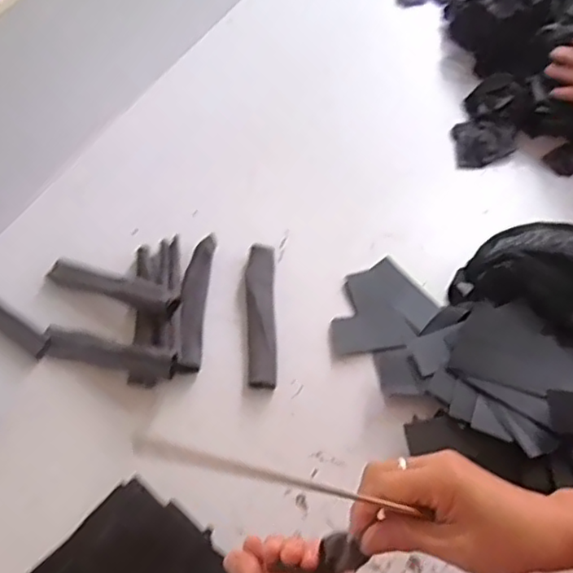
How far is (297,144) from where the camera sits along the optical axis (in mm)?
898

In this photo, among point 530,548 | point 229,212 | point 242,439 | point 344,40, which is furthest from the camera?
point 344,40

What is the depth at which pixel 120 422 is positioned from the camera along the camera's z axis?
691 millimetres

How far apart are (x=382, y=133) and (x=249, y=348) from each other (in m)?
0.400

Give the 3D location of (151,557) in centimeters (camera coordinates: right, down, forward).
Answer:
(-12.6, 25.3, 56.3)

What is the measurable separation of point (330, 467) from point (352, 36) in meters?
0.737

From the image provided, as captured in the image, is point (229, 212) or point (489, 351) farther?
point (229, 212)

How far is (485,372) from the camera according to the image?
2.206 feet

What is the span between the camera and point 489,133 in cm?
88.3

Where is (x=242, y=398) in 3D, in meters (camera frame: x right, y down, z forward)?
(-0.051, 0.131, 0.706)

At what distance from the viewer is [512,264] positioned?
72.6 cm

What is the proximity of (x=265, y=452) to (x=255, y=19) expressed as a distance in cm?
72.5

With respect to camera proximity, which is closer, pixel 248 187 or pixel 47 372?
pixel 47 372

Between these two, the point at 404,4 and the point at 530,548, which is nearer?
the point at 530,548

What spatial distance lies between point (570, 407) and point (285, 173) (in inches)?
19.06

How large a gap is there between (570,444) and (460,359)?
0.456ft

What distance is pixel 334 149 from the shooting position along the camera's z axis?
89.6 centimetres

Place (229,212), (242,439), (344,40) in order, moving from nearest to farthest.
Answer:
(242,439), (229,212), (344,40)

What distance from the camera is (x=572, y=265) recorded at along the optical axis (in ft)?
2.336

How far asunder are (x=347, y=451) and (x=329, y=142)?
18.09 inches

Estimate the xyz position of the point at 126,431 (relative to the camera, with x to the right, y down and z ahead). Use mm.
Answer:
(-181, 165, 684)

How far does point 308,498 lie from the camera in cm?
65.1

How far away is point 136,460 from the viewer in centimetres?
67.1
